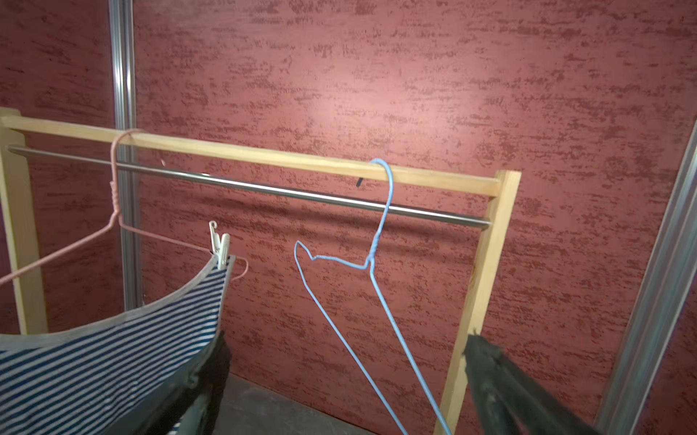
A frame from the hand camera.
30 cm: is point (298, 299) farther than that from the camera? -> yes
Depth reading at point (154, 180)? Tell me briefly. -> Roughly 69 cm from the viewpoint.
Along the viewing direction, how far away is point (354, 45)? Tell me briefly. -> Estimated at 48 cm.
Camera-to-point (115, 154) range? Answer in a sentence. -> The camera is 27 cm from point (115, 154).
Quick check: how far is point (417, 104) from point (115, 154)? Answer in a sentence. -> It comes to 46 cm.
